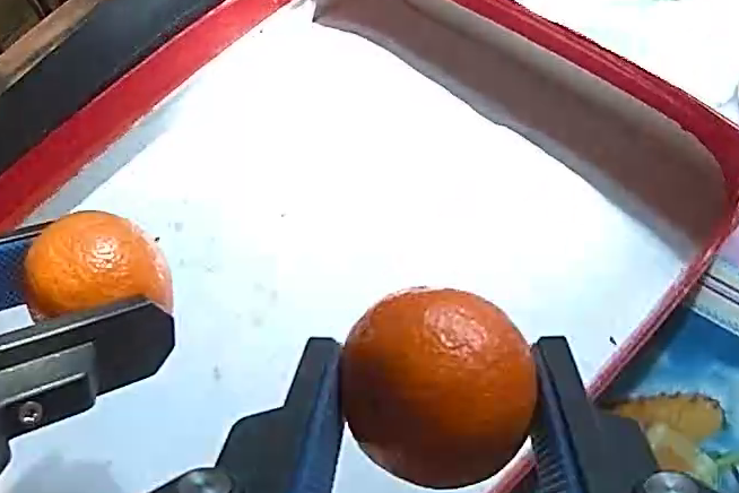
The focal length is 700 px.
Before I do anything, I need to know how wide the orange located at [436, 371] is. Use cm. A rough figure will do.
Close to 3 cm.

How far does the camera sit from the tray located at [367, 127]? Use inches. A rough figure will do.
Somewhere near 10 in.

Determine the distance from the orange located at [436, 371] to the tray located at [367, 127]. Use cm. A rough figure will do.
17 cm

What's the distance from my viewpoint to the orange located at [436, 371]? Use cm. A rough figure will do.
About 10 cm.

